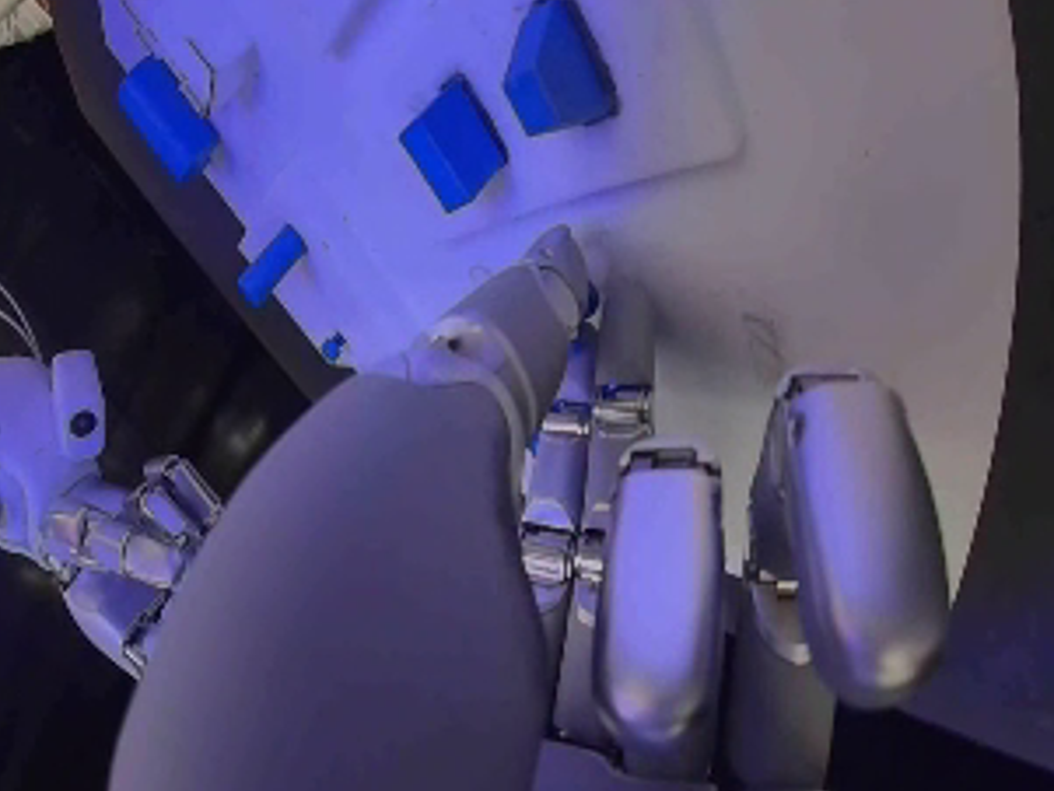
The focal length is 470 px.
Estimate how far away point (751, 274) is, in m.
0.094
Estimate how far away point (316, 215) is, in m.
0.214
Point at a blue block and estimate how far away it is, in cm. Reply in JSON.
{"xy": [558, 78], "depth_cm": 7.4}
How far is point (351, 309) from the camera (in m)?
0.260
